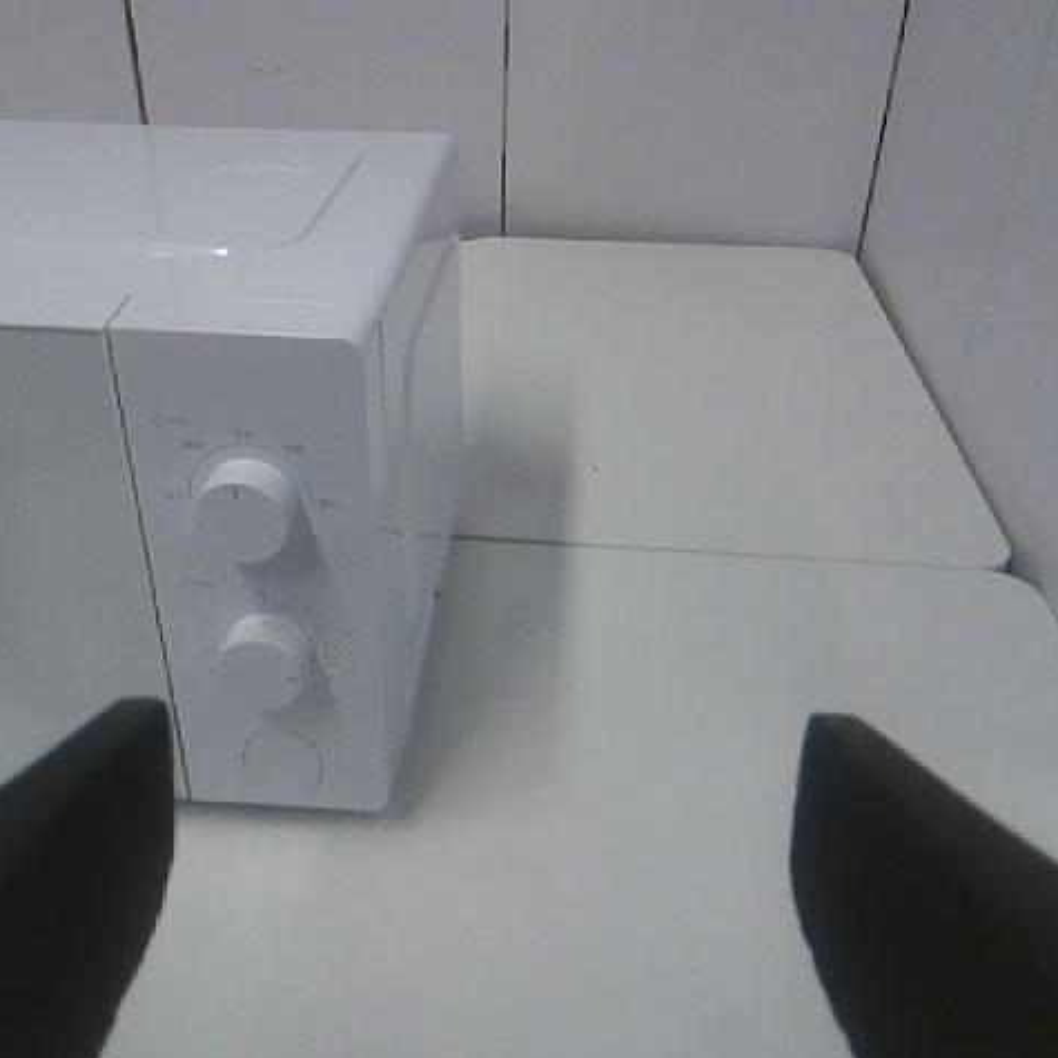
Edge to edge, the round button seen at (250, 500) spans three centimetres.
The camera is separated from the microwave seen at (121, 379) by forty-one centimetres.
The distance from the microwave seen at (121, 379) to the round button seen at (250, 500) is six centimetres.
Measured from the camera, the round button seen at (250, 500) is forty-one centimetres away.
